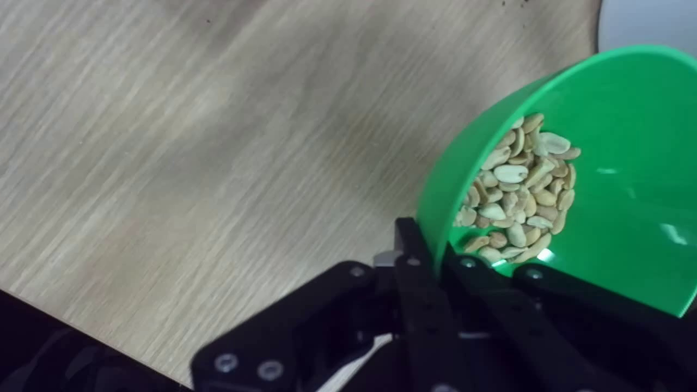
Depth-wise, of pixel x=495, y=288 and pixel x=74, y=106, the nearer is pixel x=495, y=288.
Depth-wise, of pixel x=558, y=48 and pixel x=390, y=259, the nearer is pixel x=390, y=259.
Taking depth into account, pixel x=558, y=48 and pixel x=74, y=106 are eleven inches apart.
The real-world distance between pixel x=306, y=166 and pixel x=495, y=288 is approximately six inches.
